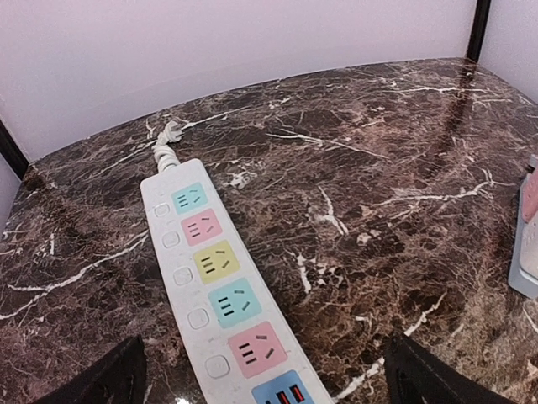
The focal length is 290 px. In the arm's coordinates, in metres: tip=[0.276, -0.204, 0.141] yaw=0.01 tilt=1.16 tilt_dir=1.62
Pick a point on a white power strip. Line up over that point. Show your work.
White power strip: pixel (210, 286)
Where the gripper would land: (279, 385)
Offset right in the picture ~ -0.054 m
Offset up in the picture ~ 0.080 m
Picture right, in the arm's axes = (cos(yaw), sin(yaw)) = (cos(0.01), sin(0.01)) = (1.000, 0.010)
Picture up, in the arm's axes = (-sin(yaw), cos(yaw)) = (-0.010, 1.000)
Move = offset right * picture right + offset up * picture up = -0.054 * (1.000, 0.010) + 0.080 * (-0.010, 1.000) = (-0.055, 0.079) m
Target = tip + move = (0.276, -0.204) + (-0.055, 0.079) = (0.221, -0.125) m
Distance to move = sqrt((-0.055)**2 + 0.079**2) = 0.096 m
Lined up before the move (within 0.02 m)? 0.096 >= 0.02, so no
